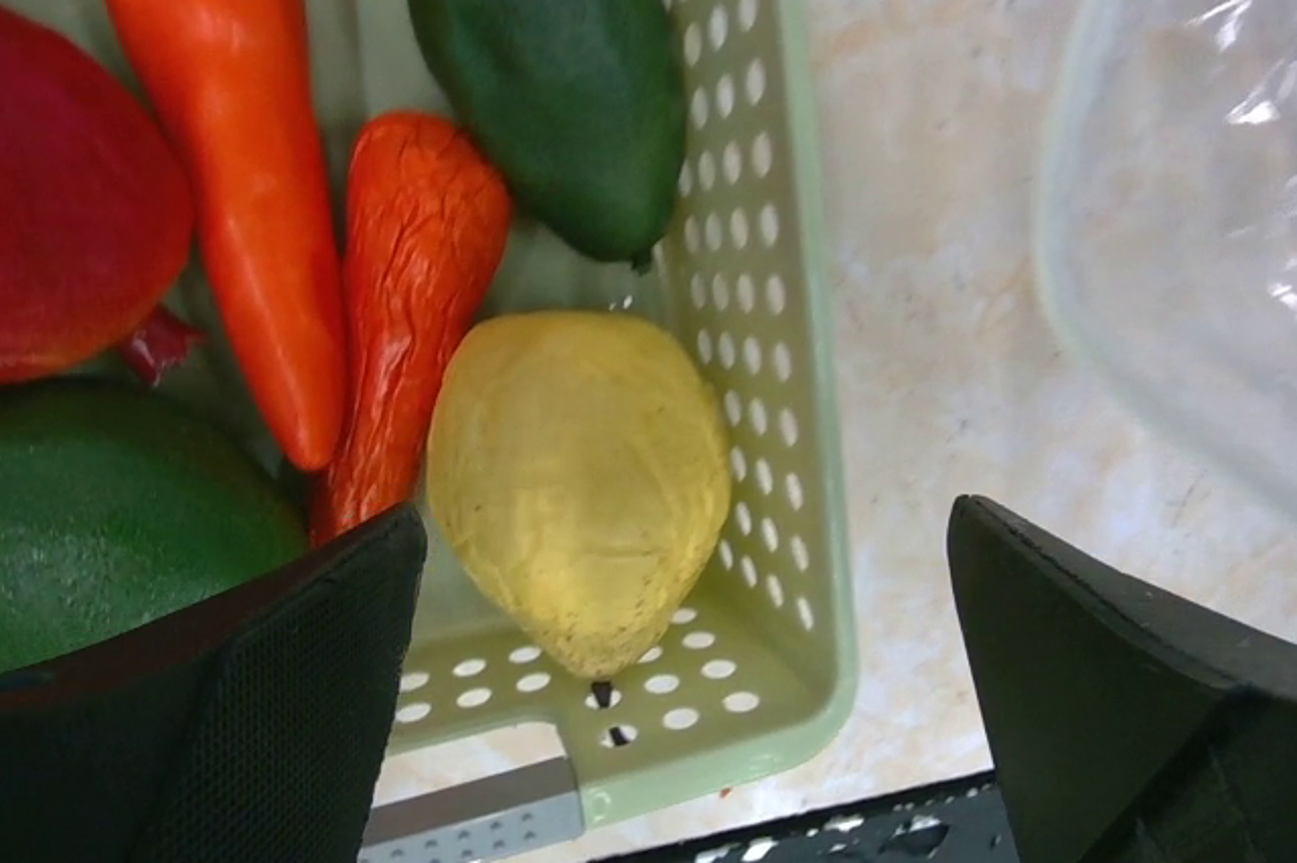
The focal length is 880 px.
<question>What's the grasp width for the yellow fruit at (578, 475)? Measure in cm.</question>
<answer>Approx. 7.5 cm</answer>
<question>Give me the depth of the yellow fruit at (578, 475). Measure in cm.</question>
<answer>Approx. 18.0 cm</answer>
